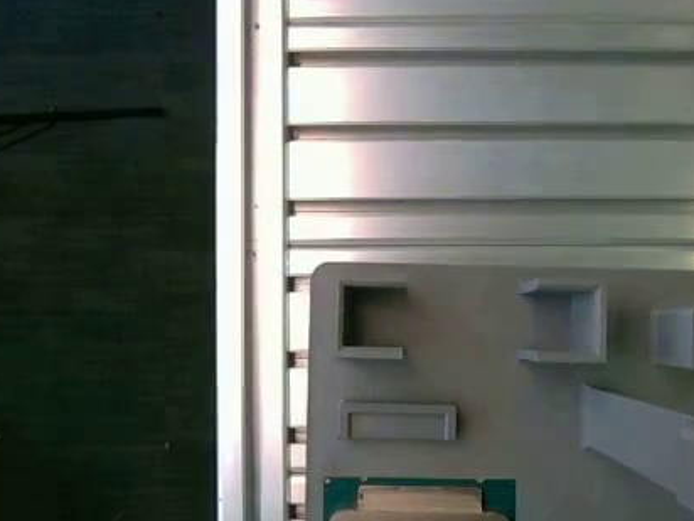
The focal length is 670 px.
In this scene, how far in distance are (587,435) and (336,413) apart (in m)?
0.13

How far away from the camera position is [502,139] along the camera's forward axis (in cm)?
35.6

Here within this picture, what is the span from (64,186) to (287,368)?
102.5 centimetres

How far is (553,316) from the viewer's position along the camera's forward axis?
33.7cm

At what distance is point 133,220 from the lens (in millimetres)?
1222

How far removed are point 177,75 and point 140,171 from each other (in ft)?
0.61

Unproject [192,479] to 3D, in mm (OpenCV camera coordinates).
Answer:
(-273, 389, 1169)

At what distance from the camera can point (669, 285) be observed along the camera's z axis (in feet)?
1.11

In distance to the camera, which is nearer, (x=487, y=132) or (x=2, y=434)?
(x=487, y=132)

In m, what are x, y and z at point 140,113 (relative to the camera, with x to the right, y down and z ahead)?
(-0.370, -0.261, 1.239)

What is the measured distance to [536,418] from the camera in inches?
13.14

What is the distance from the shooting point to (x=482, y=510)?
15.4 cm

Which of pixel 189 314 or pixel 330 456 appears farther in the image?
pixel 189 314

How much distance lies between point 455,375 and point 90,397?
1.02 meters

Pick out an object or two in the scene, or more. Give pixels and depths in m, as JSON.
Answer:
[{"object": "slatted metal table", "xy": [583, 88], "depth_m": 0.356}, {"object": "grey fixture plate", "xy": [516, 408], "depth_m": 0.335}]

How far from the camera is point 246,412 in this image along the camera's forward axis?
34.9cm

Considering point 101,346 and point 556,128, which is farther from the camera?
point 101,346

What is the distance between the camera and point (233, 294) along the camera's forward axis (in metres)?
0.35
